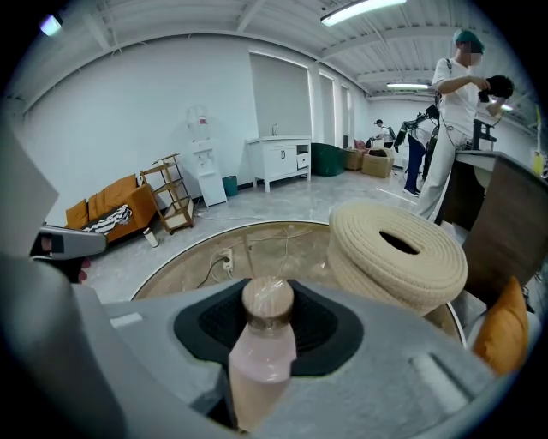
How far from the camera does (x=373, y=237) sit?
14.0 cm

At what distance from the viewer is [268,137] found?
1555mm

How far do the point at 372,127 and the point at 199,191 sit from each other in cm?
554.8

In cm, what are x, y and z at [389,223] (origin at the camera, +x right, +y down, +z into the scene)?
(17.9, 1.1, 15.7)

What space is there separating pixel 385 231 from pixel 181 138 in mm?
2158

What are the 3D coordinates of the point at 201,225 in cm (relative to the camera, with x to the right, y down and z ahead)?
(-72.2, 9.9, 124.4)

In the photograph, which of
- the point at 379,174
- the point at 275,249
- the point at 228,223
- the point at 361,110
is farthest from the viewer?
the point at 361,110

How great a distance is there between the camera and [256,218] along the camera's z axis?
127.4cm

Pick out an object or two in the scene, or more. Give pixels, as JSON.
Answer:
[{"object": "small pink container", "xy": [259, 347]}]

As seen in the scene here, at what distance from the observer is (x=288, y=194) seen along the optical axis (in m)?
1.775

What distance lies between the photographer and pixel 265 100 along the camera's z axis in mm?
1802

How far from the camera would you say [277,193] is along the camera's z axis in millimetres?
1834

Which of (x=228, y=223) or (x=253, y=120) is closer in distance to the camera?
(x=228, y=223)

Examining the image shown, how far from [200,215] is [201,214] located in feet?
0.082

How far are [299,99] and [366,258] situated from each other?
3.208 meters

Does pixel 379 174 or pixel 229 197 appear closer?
pixel 229 197

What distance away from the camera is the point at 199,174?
144.0 cm

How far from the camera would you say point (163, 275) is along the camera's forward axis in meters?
0.233
